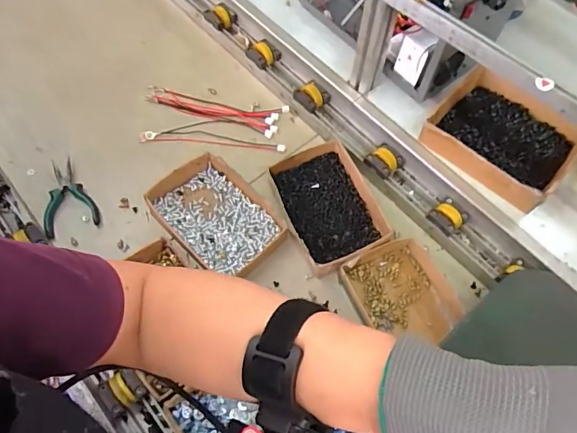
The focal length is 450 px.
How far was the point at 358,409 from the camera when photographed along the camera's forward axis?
224mm

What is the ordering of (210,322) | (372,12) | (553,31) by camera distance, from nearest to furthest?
(210,322) → (372,12) → (553,31)

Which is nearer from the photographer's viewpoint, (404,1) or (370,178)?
(404,1)

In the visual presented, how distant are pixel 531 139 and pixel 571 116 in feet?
0.900

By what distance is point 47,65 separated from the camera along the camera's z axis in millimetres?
968

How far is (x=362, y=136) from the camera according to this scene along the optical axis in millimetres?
849

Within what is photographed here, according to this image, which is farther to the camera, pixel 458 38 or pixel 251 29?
pixel 251 29

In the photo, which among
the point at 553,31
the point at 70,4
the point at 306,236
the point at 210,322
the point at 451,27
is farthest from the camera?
the point at 70,4

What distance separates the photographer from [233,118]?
0.905m

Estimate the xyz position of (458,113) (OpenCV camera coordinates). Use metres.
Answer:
(0.307, -0.185, 0.806)

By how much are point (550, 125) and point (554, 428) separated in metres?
0.760

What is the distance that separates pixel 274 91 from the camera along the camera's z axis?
927 millimetres

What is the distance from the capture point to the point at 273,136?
2.915 feet

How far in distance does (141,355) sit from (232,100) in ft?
2.328

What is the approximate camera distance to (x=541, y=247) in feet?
2.323

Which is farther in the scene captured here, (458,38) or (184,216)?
(184,216)

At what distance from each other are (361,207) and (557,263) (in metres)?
0.319

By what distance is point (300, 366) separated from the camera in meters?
0.236

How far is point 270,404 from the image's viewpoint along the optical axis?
0.244 metres

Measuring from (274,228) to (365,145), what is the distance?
0.244 m

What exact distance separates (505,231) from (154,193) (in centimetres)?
58.9

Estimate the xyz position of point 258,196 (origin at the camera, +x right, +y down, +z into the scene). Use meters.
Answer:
(-0.054, -0.035, 0.798)

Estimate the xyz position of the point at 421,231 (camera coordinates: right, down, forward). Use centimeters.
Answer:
(23.7, 2.7, 79.8)
